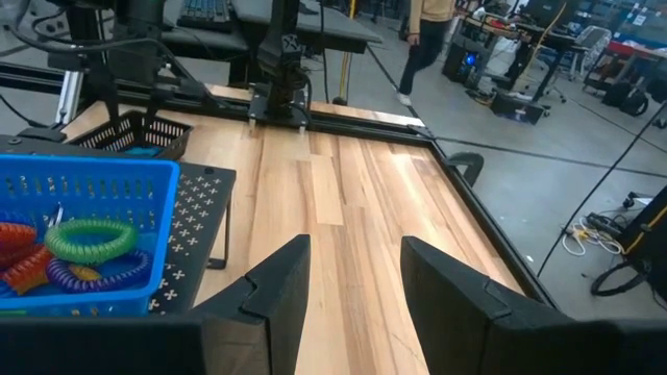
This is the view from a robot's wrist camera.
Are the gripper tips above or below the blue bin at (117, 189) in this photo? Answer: below
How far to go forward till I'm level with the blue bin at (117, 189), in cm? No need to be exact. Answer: 12
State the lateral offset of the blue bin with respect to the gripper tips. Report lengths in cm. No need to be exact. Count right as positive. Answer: -16
